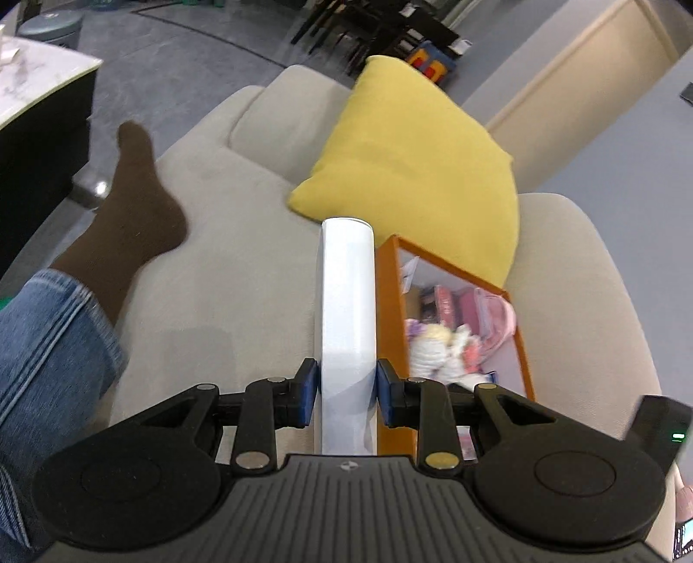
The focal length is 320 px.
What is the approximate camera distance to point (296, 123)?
54.2 cm

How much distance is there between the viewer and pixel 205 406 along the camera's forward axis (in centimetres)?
8.0

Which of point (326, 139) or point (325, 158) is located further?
point (326, 139)

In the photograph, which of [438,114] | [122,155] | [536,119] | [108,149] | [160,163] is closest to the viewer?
[122,155]

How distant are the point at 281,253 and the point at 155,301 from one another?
180 millimetres

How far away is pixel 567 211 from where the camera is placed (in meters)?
0.654

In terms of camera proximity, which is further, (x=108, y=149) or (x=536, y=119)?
(x=536, y=119)

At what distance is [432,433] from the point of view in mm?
72

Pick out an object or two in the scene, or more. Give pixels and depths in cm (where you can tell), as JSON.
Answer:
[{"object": "yellow cushion", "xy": [416, 165], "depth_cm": 49.7}, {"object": "orange box", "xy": [390, 312], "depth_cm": 30.5}, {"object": "toy", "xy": [438, 342]}, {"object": "white roll", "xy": [348, 299], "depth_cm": 14.0}]

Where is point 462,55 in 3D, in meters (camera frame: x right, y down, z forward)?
(0.937, -1.964, 2.068)

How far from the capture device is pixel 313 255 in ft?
1.490

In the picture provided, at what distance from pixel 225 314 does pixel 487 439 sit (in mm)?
321

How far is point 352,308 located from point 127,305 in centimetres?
27.8

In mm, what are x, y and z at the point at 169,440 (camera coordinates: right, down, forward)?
(-42, 35, 60)

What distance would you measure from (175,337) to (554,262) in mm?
687

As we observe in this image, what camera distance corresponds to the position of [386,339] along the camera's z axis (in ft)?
0.966

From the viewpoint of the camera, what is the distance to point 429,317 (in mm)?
385

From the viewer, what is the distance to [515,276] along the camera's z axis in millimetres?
637
